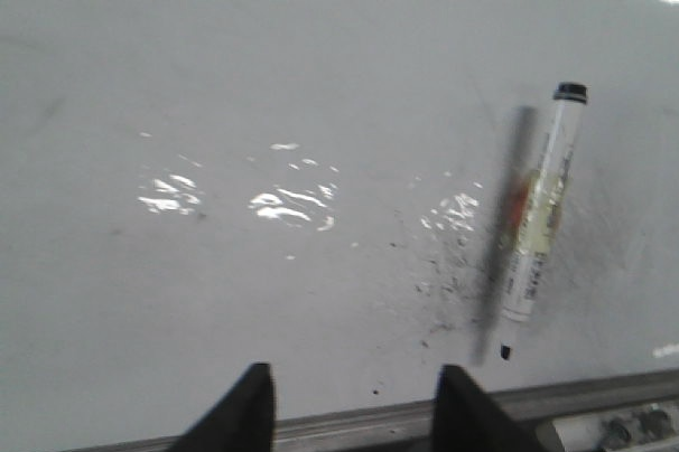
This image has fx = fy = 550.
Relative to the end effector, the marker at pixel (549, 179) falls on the right.
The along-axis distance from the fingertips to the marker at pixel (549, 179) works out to 16.1 cm.
